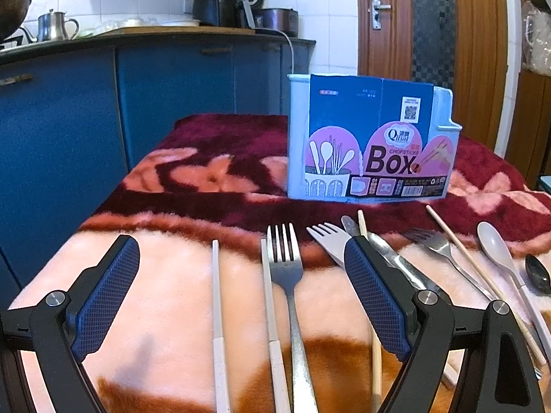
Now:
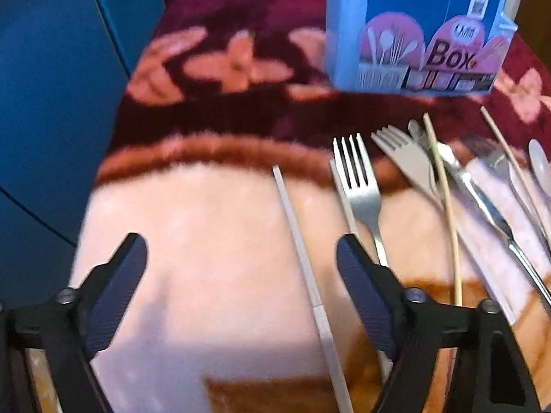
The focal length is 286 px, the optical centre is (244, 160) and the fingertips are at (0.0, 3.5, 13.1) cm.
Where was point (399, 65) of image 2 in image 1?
[341, 174]
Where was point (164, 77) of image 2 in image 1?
[154, 177]
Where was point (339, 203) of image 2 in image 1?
[262, 271]
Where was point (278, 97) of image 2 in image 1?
[235, 198]
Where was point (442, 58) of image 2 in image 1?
[381, 163]
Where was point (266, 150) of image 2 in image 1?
[212, 229]
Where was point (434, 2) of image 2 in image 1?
[367, 112]
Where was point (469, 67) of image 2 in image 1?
[411, 171]
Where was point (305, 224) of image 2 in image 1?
[228, 284]
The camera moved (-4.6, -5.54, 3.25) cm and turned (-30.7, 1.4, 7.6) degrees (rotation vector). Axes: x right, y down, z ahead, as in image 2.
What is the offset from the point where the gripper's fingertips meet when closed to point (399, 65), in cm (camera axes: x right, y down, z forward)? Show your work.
Match in image 1: (341, 174)
Lens distortion: too large to triangulate
Estimated depth ~ 19.2 cm
Right of the camera ~ 12.3 cm
Down from the camera ~ -7.5 cm
Offset = (right, down, depth) - fingertips = (12.3, -7.5, 19.2) - (0.0, 3.5, 13.1) = (12.3, -11.0, 6.1) cm
Between the fingers? no
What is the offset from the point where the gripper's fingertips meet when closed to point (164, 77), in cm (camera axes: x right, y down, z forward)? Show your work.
Match in image 1: (154, 177)
Lens distortion: too large to triangulate
Estimated depth ~ 26.8 cm
Right of the camera ~ -7.9 cm
Down from the camera ~ -8.2 cm
Offset = (right, down, depth) - fingertips = (-7.9, -8.2, 26.8) - (0.0, 3.5, 13.1) = (-7.9, -11.7, 13.7) cm
Between the fingers? no
